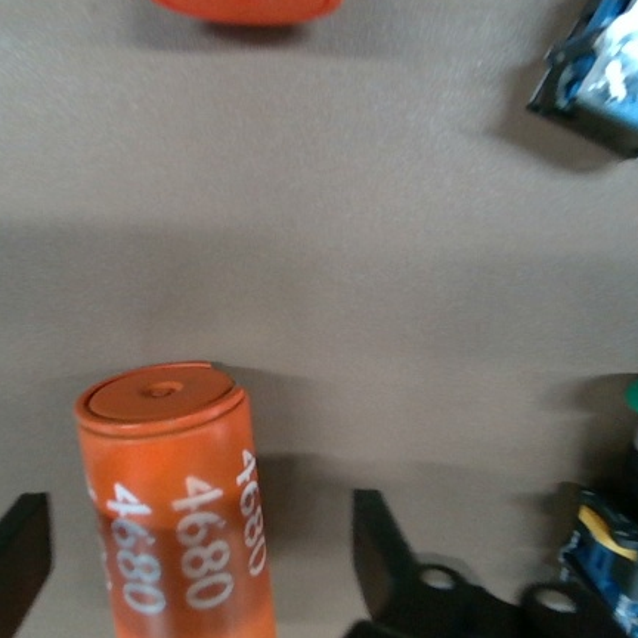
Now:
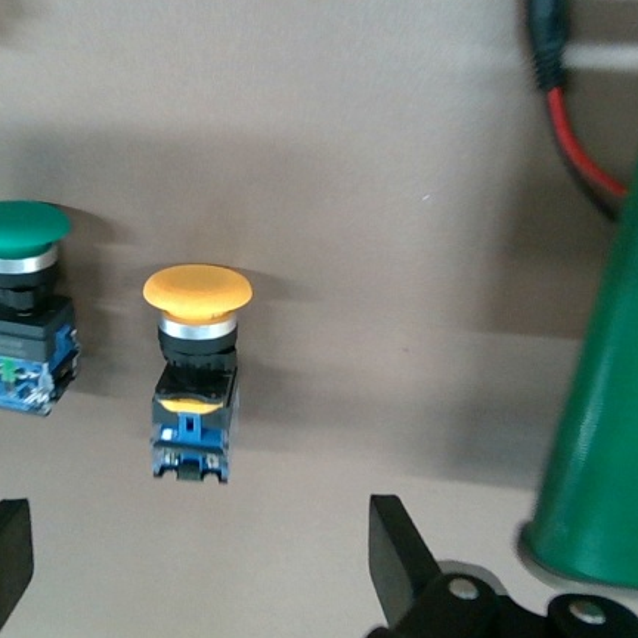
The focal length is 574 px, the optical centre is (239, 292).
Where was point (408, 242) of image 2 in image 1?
out of view
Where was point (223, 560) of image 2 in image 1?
out of view
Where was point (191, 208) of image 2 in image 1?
out of view
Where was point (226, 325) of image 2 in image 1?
out of view
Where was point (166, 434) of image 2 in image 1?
out of view
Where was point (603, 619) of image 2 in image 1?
on the gripper
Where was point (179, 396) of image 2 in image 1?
out of view
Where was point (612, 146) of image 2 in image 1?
out of view
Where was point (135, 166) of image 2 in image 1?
out of view
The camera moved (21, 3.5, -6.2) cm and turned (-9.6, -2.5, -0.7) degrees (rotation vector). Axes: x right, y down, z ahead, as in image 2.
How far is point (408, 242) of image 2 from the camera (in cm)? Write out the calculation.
Match in image 1: out of view, so can't triangulate
Depth by eye ≈ 21.1 cm
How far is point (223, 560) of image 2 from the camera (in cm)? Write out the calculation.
Match in image 1: out of view, so can't triangulate
Depth by eye ≈ 27.7 cm
